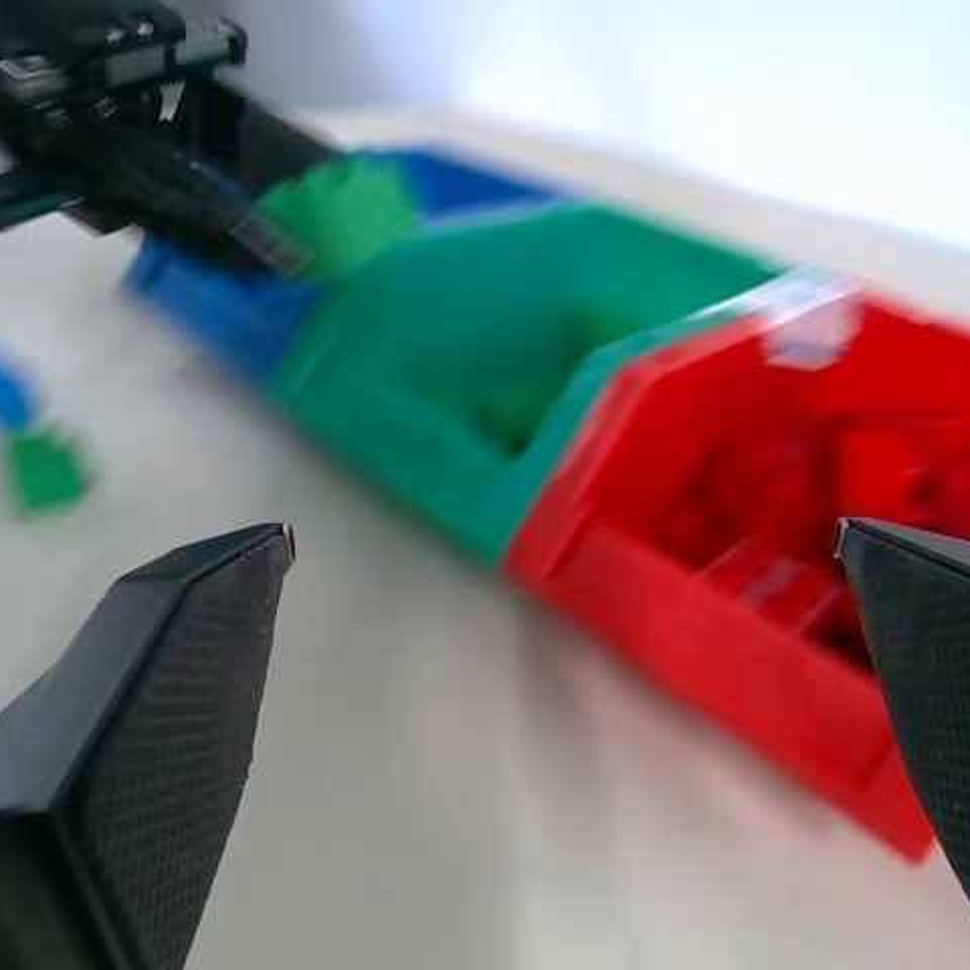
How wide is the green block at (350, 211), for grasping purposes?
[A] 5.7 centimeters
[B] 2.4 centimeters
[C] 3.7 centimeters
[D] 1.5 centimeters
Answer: C
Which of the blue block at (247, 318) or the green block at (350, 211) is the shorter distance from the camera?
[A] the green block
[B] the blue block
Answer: A
